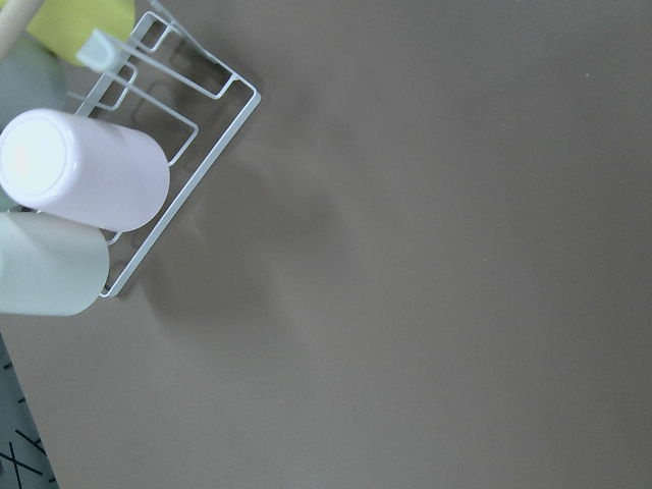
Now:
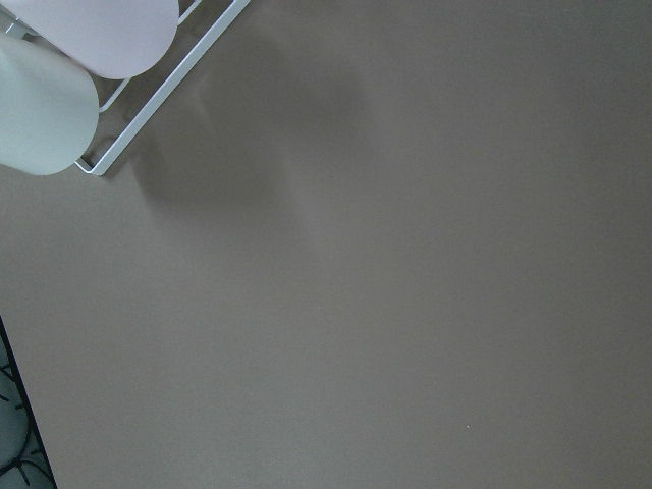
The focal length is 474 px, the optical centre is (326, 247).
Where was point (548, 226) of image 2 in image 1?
[508, 313]
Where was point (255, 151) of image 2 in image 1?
[246, 265]
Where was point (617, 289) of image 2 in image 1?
[577, 365]
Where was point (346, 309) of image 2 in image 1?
[338, 399]
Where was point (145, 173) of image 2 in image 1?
[153, 291]
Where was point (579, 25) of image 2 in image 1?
[514, 136]
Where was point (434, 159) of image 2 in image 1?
[401, 260]
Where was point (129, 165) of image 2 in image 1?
[139, 284]
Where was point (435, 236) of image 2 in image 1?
[409, 329]
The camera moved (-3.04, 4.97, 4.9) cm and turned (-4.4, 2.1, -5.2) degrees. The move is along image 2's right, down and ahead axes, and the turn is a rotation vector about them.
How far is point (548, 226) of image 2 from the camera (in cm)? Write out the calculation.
Match in image 1: (508, 313)
Lens distortion: small
Without the rotation = (508, 313) rotated by (4.4, -2.1, 5.2) degrees = (482, 291)
Parallax in x = 482 − 548 = -66 px
Pixels from centre = 482 − 326 = 156 px
Depth = (focal length × move right − pixels from centre × move ahead) / parallax = (474 × (-3.04) − 156 × 4.9) / (-66) = (-1440.96 − 764.4) / (-66) = -2205.36 / (-66) = 33.4 cm
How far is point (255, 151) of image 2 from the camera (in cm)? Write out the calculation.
Match in image 1: (246, 265)
Lens distortion: small
Without the rotation = (246, 265) rotated by (4.4, -2.1, 5.2) degrees = (228, 220)
Parallax in y = 220 − 151 = 69 px
Pixels from centre = 220 − 247 = -27 px
Depth = (focal length × move down − pixels from centre × move ahead) / parallax = (474 × 4.97 − (-27) × 4.9) / 69 = (2355.78 − (-132.3)) / 69 = 2488.08 / 69 = 36.1 cm
